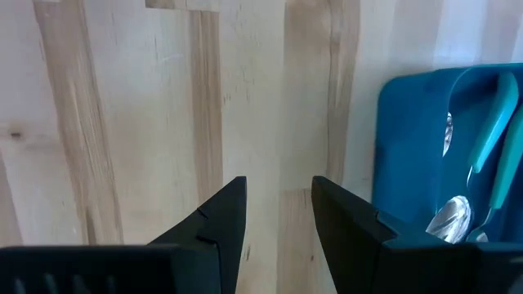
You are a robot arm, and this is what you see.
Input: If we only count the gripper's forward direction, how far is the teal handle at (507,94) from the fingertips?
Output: 12.5 cm.
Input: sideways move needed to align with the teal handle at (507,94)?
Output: 19.4 cm right.
